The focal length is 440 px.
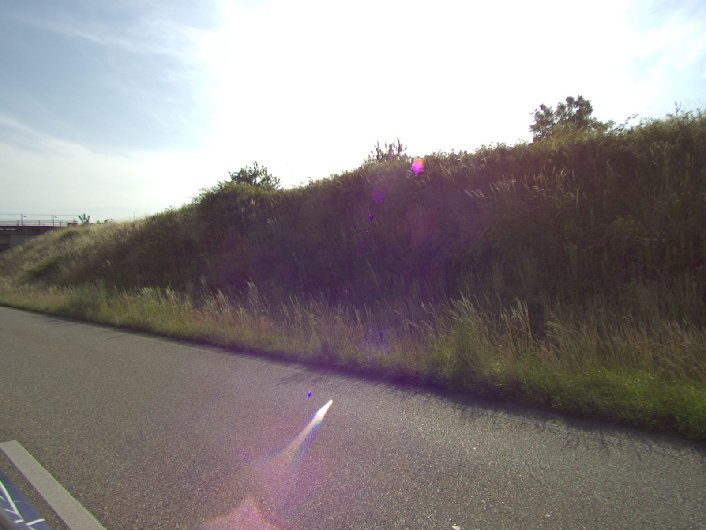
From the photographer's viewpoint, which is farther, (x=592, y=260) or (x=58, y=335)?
(x=58, y=335)

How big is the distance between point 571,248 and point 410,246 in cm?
446

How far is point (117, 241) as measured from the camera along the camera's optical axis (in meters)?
31.4

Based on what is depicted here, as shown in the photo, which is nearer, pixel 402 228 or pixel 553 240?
pixel 553 240

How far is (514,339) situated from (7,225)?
66.7 m

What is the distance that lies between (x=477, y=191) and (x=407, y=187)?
8.89 ft

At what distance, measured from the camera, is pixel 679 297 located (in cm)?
728

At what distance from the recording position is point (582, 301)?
8303mm

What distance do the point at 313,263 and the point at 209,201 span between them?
13126 mm

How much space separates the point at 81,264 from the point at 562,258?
98.8 feet

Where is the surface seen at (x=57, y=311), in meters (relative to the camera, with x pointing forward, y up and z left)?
(15.99, -1.66, 10.80)

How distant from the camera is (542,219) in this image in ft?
35.0

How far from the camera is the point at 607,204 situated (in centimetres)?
1029

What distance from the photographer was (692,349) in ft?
17.1

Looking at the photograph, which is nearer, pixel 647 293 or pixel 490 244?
pixel 647 293

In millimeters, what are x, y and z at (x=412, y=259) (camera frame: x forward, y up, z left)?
(12571, 152, -1708)

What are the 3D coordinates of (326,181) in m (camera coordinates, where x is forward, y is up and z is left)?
(20.91, 3.86, 1.24)

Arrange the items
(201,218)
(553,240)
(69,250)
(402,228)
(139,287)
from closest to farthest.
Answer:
(553,240)
(402,228)
(139,287)
(201,218)
(69,250)

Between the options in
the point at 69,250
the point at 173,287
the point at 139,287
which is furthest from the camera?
the point at 69,250

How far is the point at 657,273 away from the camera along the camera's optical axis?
8.16m

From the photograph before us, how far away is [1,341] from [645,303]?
1332 cm

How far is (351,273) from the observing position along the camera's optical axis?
13.2 meters

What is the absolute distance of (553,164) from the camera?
1272cm
